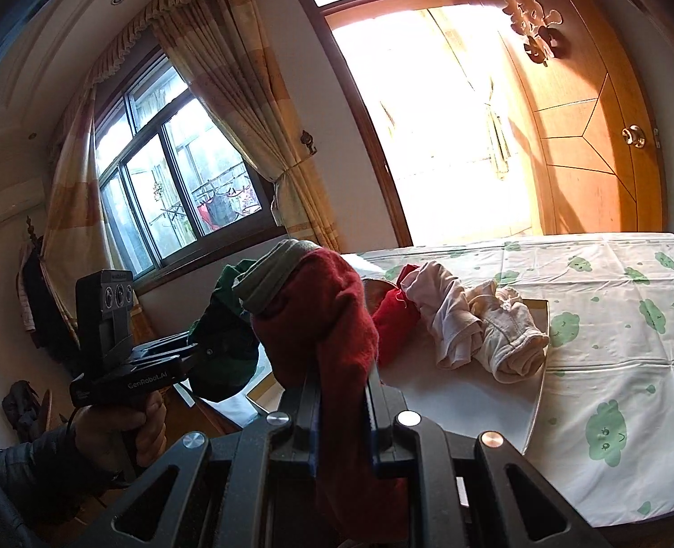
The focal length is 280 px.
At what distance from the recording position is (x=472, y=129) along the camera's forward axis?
222.0 cm

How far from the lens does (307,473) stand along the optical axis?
0.062m

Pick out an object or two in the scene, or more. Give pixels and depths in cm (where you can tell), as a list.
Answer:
- green underwear (221, 344): 20.0 cm
- window (178, 187)

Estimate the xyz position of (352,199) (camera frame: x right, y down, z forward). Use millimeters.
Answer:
(72, -340, 1236)

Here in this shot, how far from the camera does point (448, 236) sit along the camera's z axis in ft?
8.779

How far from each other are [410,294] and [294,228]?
983 millimetres

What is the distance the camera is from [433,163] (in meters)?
2.468

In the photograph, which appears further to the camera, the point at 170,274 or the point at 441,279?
the point at 170,274

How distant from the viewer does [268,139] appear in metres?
1.116

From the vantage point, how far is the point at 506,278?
1.257ft

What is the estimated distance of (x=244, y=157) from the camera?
1.164 m

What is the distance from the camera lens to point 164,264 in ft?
5.704

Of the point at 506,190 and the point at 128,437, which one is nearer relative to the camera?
the point at 128,437

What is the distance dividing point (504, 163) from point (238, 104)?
2394 millimetres

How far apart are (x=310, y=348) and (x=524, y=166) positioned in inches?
61.42

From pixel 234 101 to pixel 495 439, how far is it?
1.401 m

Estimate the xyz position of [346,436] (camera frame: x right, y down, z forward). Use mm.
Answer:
(3, 56, 84)

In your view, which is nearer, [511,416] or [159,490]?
[159,490]
